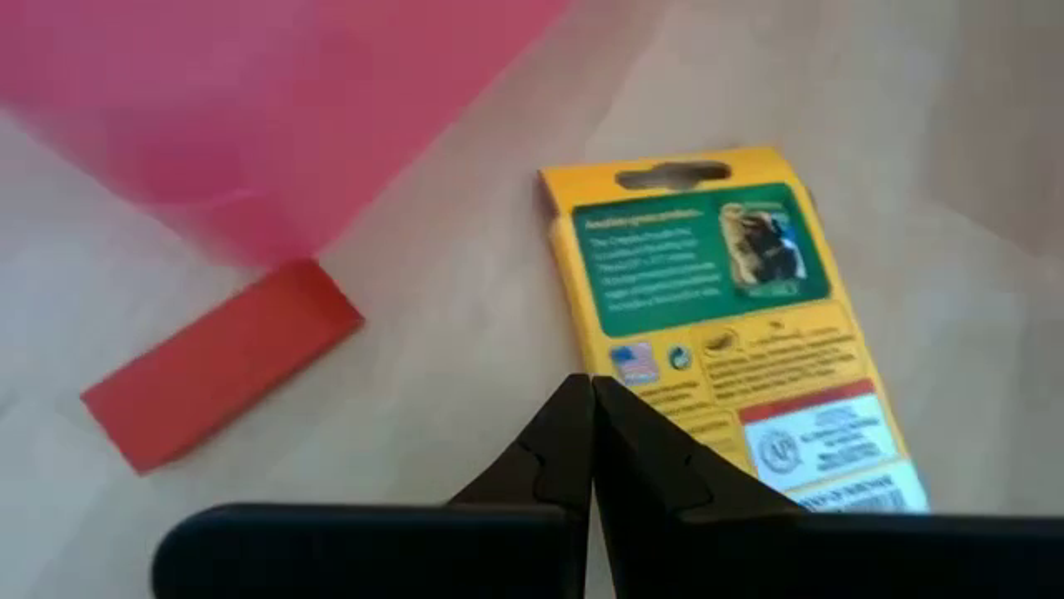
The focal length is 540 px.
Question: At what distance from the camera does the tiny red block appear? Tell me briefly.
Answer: 0.108 metres from the camera.

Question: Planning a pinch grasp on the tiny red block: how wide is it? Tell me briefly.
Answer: Something like 0.021 metres.

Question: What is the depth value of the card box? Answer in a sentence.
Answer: The card box sits about 0.129 metres away.

